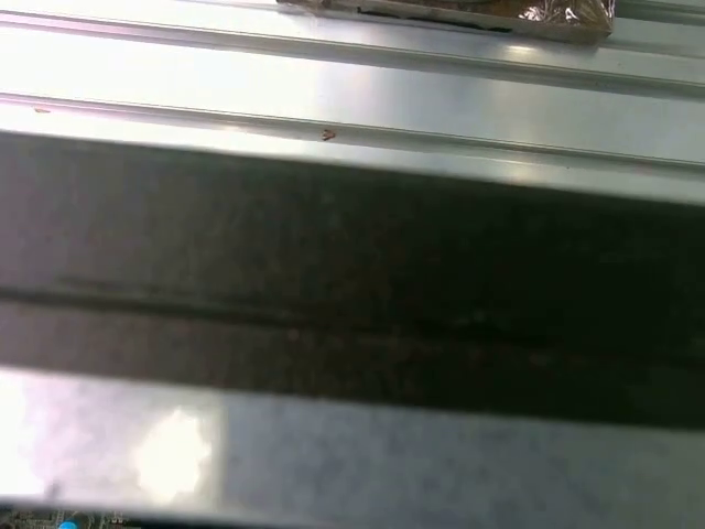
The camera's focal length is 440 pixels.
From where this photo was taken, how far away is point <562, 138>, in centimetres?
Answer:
20.6
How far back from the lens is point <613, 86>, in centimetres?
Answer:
20.9
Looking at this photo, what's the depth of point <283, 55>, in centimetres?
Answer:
20.7
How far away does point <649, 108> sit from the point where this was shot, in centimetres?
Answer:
20.8
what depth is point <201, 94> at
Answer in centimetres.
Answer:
20.3
